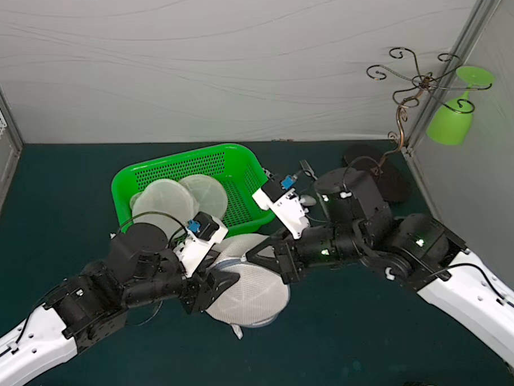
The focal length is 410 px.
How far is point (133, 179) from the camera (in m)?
1.053
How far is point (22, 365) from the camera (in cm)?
46.0
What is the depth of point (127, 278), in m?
0.528
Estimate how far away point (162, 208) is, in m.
1.043
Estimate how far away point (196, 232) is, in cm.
59.0
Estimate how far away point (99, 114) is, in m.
1.188
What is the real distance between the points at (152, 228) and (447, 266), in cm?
35.5
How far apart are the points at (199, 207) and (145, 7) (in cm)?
49.2
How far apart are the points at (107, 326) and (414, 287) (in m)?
0.369
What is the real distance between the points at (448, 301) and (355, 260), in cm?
11.6
